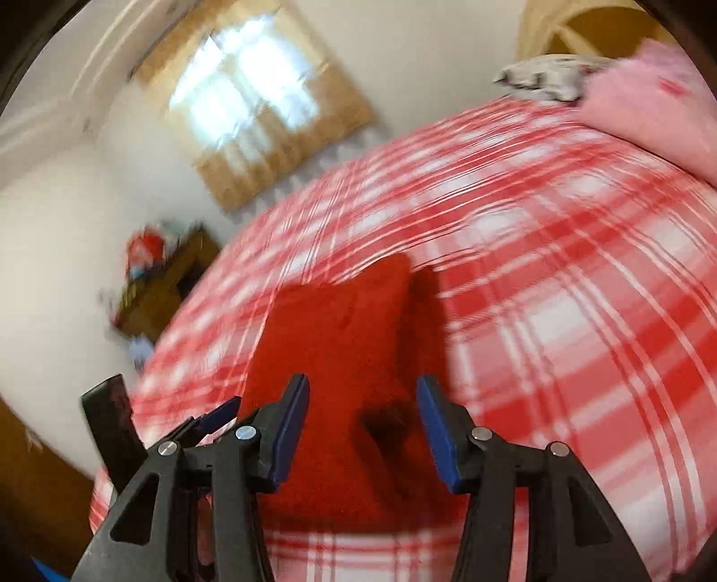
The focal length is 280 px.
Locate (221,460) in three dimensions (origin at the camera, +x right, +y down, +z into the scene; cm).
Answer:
(-3.9, 4.2, 6.1)

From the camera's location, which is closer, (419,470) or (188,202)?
(419,470)

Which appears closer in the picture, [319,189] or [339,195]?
[339,195]

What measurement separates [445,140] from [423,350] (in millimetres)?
761

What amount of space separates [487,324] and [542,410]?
92 mm

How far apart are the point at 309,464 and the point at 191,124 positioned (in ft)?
8.10

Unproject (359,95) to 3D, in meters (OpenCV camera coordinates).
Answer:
(-0.010, -1.443, 1.479)

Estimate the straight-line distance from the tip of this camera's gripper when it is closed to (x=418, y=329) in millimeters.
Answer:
131

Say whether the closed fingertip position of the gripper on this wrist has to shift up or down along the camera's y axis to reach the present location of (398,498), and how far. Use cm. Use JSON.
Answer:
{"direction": "down", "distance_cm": 8.7}

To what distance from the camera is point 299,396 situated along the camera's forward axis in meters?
0.10

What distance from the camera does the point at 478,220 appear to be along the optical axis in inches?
13.00

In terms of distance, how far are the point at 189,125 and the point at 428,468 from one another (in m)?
2.52

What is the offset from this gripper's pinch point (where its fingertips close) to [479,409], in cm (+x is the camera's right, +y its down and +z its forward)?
(8.1, 3.4, 4.1)

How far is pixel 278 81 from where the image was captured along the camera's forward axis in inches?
54.91

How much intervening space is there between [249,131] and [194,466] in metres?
2.21

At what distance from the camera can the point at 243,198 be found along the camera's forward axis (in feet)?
6.49

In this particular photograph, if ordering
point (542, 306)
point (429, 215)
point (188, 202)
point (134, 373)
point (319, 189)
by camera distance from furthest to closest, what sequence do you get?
point (188, 202) → point (134, 373) → point (319, 189) → point (429, 215) → point (542, 306)

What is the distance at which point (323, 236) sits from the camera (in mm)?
588

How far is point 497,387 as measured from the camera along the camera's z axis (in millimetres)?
175

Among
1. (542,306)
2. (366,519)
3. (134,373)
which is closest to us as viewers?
(366,519)

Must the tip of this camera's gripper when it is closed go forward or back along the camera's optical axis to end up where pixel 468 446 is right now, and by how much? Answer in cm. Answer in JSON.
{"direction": "back", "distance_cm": 5.7}

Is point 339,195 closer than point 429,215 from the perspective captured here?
No

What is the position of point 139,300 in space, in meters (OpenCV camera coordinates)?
(-1.489, -0.050, 1.427)

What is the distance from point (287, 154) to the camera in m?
1.74

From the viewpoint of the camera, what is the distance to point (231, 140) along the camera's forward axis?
1.67 metres

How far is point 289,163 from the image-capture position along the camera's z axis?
178.3cm

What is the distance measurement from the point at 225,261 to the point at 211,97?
1563 millimetres
